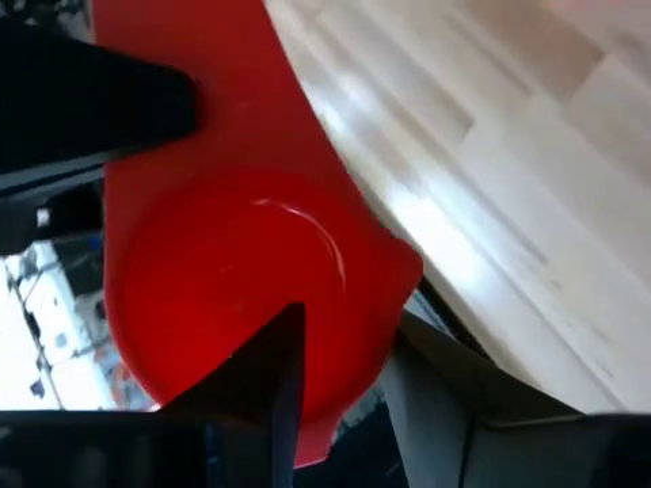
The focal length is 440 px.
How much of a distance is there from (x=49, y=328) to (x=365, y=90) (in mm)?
3176

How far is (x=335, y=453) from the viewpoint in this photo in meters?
2.702

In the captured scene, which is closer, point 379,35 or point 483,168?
point 483,168

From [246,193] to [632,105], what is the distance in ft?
0.826

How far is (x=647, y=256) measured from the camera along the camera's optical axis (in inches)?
11.01

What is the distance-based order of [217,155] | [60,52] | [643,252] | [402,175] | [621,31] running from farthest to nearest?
[402,175] → [643,252] → [621,31] → [217,155] → [60,52]

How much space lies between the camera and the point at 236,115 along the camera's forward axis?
98mm

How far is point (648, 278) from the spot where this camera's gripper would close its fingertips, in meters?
0.265

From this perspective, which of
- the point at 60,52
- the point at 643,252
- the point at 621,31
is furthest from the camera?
the point at 643,252

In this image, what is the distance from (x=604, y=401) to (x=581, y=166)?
0.195 m

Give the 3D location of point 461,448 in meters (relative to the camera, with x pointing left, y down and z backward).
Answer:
(-0.020, 0.030, -0.064)

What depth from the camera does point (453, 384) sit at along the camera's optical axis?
0.223 feet

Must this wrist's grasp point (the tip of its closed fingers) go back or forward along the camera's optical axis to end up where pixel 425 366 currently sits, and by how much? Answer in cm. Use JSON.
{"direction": "back", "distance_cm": 3.4}

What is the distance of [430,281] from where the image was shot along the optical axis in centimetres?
48.0

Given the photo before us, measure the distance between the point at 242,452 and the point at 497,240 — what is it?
369 mm

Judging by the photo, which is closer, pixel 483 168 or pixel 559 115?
pixel 559 115

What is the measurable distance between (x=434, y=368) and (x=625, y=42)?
25.6 centimetres

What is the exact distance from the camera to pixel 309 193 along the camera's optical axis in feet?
0.325

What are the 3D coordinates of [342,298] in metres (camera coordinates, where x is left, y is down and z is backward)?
(-0.004, 0.013, -0.101)

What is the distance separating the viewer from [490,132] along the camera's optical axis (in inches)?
13.31

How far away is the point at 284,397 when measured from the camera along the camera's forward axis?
0.222ft

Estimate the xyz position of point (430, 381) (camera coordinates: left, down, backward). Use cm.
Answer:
(-1.8, 2.3, -7.4)

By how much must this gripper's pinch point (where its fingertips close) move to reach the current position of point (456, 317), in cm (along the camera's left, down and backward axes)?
(-13.2, 5.8, -35.7)

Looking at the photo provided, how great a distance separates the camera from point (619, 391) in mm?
338

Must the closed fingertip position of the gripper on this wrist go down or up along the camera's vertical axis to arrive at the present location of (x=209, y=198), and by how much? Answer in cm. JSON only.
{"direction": "up", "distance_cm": 3.0}

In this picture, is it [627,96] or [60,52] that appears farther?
[627,96]

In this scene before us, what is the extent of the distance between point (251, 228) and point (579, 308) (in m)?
0.318
